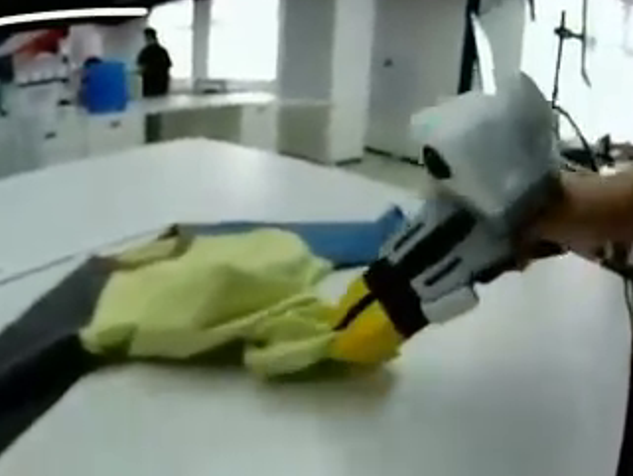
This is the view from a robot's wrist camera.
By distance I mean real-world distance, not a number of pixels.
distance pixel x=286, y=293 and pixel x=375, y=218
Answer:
approx. 14.1 inches
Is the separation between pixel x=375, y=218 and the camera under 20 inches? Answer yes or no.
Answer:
no
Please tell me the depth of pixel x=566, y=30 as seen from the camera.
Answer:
approx. 55.7 inches
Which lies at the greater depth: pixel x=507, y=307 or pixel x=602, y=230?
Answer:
pixel x=507, y=307
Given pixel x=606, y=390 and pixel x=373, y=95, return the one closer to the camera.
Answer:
pixel x=606, y=390
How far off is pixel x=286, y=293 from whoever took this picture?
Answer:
approx. 12.3 inches
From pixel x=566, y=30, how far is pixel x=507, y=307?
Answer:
approx. 65.5 inches
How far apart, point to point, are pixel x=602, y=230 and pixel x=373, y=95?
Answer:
approx. 202.7 inches
